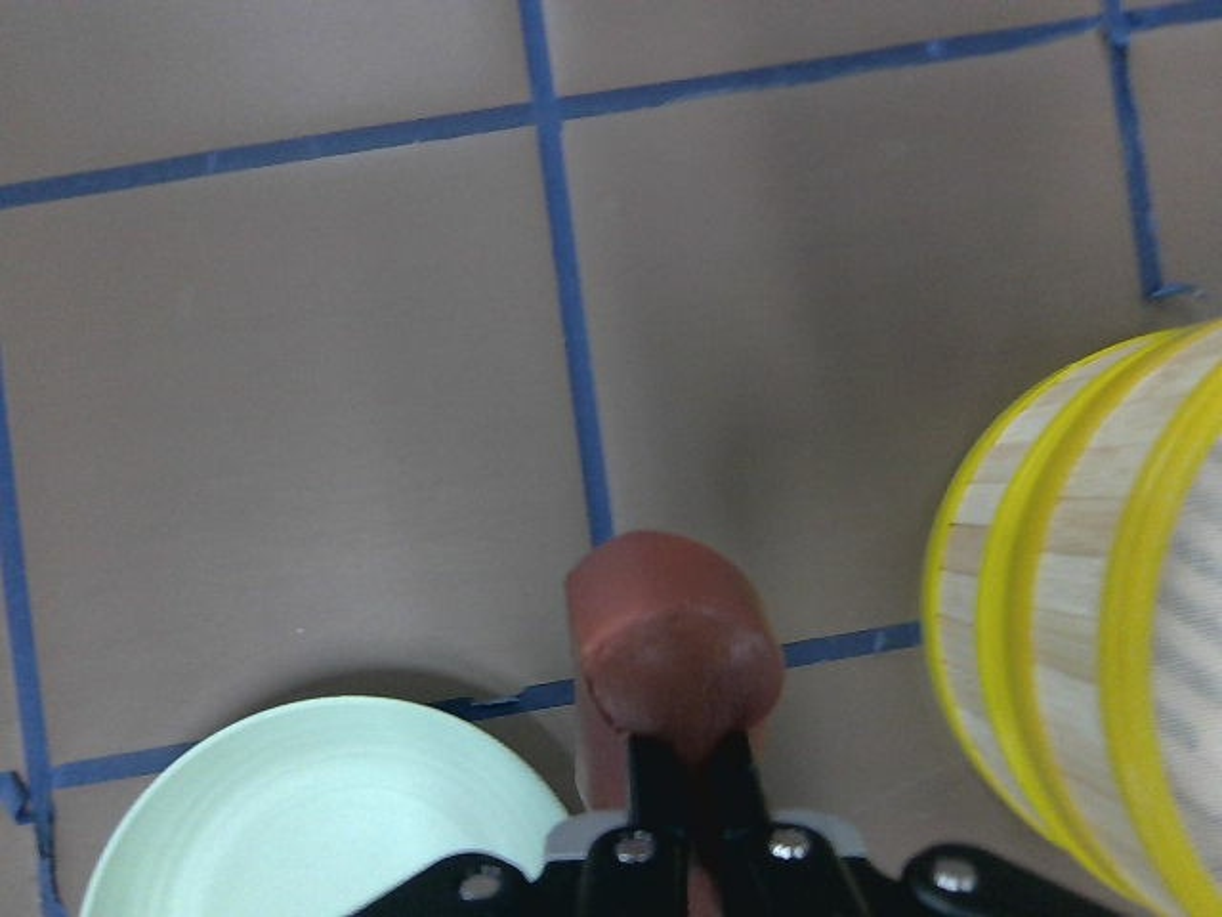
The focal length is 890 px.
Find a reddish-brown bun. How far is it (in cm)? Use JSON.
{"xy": [673, 639], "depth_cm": 14.6}
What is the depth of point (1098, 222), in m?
0.38
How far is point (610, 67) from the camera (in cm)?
37.7
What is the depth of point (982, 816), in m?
0.37
